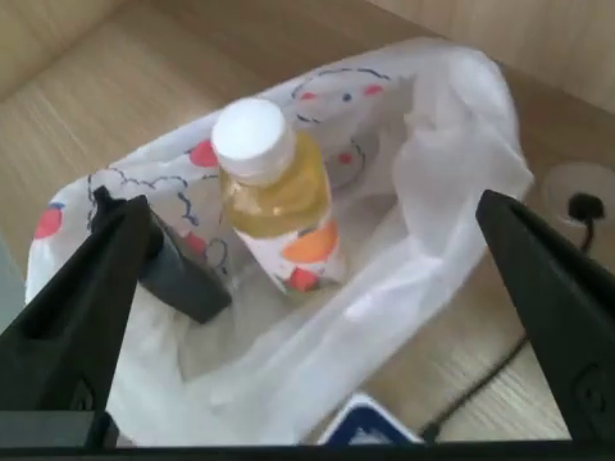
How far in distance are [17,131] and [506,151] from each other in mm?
561

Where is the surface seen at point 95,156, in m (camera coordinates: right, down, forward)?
(-0.246, -0.086, 0.465)

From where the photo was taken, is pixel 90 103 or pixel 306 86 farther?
pixel 90 103

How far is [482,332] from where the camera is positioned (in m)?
0.308

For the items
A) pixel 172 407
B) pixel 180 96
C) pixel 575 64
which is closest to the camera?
pixel 172 407

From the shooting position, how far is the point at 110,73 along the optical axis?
54.0 cm

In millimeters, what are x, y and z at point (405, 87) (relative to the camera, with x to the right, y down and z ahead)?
(65, -96, 283)

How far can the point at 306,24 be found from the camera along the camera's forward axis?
1.724 feet

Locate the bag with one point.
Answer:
(433, 141)

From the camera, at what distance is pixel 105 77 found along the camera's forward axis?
21.17 inches

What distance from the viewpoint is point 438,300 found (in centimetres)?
24.1

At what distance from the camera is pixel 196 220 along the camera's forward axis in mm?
301

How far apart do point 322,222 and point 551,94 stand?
0.302m

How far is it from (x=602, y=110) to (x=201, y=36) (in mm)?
462

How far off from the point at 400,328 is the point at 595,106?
27.7 centimetres

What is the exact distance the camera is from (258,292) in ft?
1.132

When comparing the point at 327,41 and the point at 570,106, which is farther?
the point at 327,41

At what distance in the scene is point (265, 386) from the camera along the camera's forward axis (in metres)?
0.265
